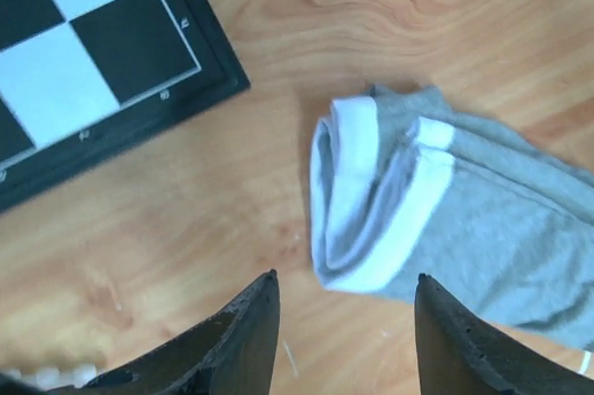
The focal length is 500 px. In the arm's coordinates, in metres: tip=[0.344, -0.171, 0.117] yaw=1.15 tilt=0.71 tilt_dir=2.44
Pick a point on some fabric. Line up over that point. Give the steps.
Fabric: at (445, 202)
Spot straight below the gripper: (297, 218)
Offset right in the image ≈ 0.067 m
Offset up in the image ≈ 0.010 m
Image right, in the arm's axes = (cos(yaw), sin(yaw)) = (cos(1.15), sin(1.15)) = (0.408, 0.913)
Image up, in the arm's axes = (-sin(yaw), cos(yaw)) = (-0.913, 0.408)
Move = offset right · image right + offset up · image up = 0.067 · (0.408, 0.913) + 0.010 · (-0.913, 0.408) = (0.018, 0.065) m
Goal = tip + move = (0.344, -0.171) + (0.018, 0.065) = (0.362, -0.106) m
Length of the move = √(0.018² + 0.065²) = 0.067 m
Lined up before the move (within 0.02 m)? 0.067 ≥ 0.02, so no
